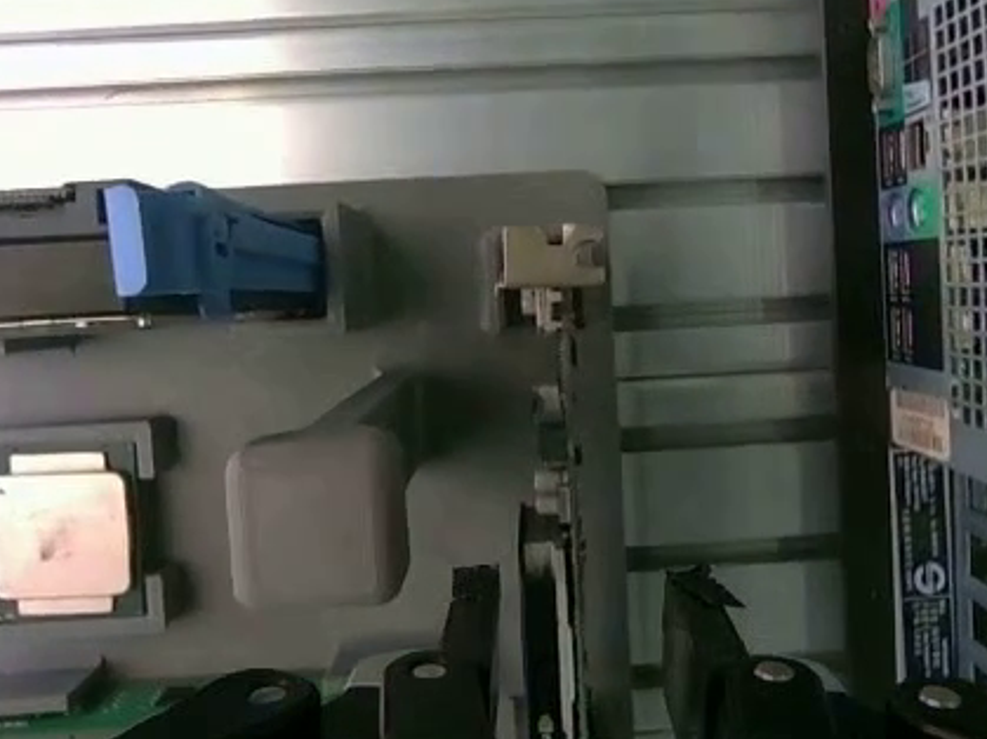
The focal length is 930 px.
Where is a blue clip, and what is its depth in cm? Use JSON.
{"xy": [182, 241], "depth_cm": 14.5}
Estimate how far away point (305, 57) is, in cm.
29.9
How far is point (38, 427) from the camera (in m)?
0.28
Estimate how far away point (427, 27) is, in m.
0.30
